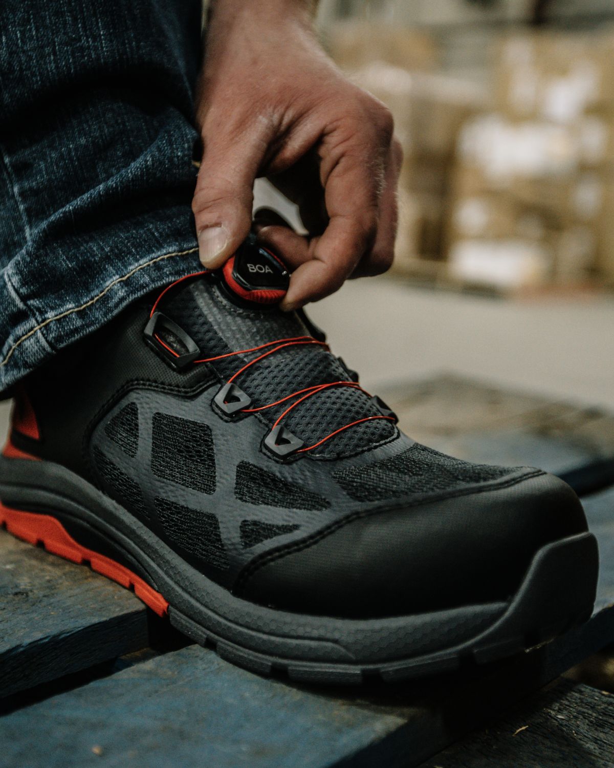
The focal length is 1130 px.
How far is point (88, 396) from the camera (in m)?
0.547
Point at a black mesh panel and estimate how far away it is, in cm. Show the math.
Position in the image: (413, 475)
Edges: (336, 480), (511, 469)
Span in the image = sqrt((511 - 336)^2 + (480 - 469)^2) = 175 px
Actual span: about 7.5 cm
Depth = focal length * actual span / span in the image = 1130 * 7.5 / 175 = 48.4 cm
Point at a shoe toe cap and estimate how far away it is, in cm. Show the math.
Position in the image: (421, 552)
Edges: (246, 598), (581, 512)
Span in the image = sqrt((581 - 246)^2 + (598 - 512)^2) = 346 px
Actual span: about 14.0 cm
Depth = focal length * actual span / span in the image = 1130 * 14.0 / 346 = 45.7 cm
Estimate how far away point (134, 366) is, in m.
0.528
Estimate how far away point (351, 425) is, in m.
0.502
